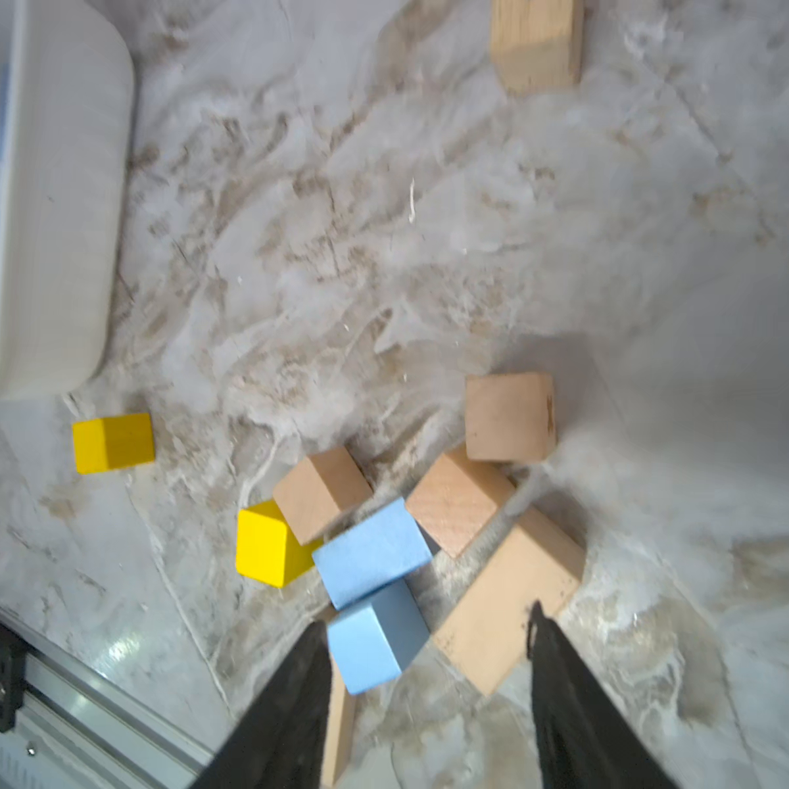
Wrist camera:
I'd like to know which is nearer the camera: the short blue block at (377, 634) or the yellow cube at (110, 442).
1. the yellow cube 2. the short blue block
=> 2. the short blue block
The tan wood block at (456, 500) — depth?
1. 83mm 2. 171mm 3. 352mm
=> 2. 171mm
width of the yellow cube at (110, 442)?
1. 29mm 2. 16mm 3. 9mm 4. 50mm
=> 1. 29mm
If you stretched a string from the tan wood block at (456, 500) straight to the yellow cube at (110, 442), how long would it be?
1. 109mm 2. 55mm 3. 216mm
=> 3. 216mm
